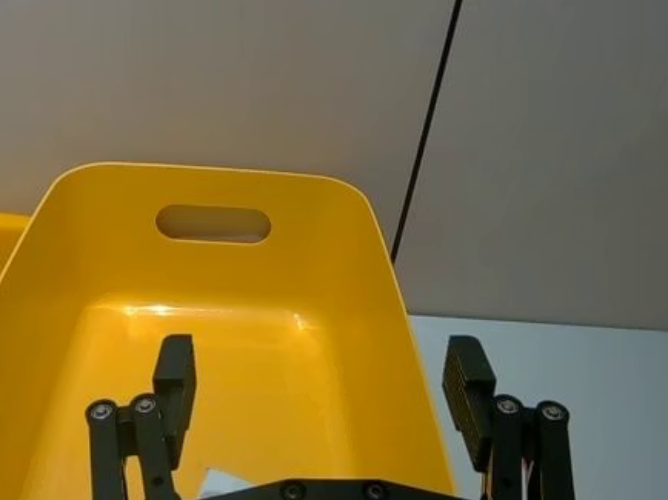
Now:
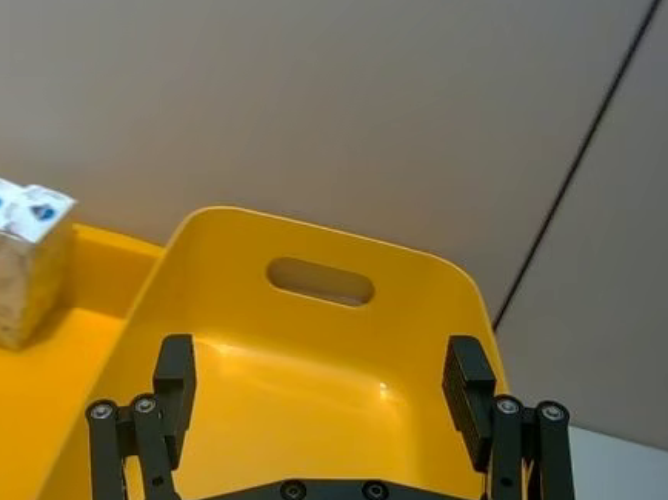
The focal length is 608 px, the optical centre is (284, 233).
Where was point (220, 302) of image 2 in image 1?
[116, 264]
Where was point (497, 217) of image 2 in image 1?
[378, 126]
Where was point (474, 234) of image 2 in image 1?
[358, 148]
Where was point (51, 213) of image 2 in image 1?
out of view
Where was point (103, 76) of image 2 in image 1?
out of view
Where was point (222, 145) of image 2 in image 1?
[78, 98]
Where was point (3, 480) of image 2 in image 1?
out of view
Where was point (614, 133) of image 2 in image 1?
[476, 18]
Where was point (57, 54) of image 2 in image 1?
out of view
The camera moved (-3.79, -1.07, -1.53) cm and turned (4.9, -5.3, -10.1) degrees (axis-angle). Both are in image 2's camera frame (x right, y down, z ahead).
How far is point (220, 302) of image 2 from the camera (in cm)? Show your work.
Same point in image 1: (116, 264)
Lens distortion: small
Corrected for the turn = (116, 264) rotated by (-4.9, 5.3, 10.1) degrees = (167, 290)
Disparity in x = 167 - 220 = -53 px
Pixels from centre = 167 - 284 = -117 px
Depth = (focal length × move right - pixels from centre × move ahead) / disparity = (608 × (-3.79) - (-117) × (-1.53)) / (-53) = (-2304.32 - 179.01) / (-53) = -2483.33 / (-53) = 46.9 cm
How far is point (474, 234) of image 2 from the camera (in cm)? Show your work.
Same point in image 1: (358, 148)
Lens distortion: small
Corrected for the turn = (358, 148) rotated by (-4.9, 5.3, 10.1) degrees = (424, 219)
Disparity in x = 424 - 474 = -50 px
Pixels from centre = 424 - 284 = 140 px
Depth = (focal length × move right - pixels from centre × move ahead) / disparity = (608 × (-3.79) - 140 × (-1.53)) / (-50) = (-2304.32 - (-214.2)) / (-50) = -2090.12 / (-50) = 41.8 cm
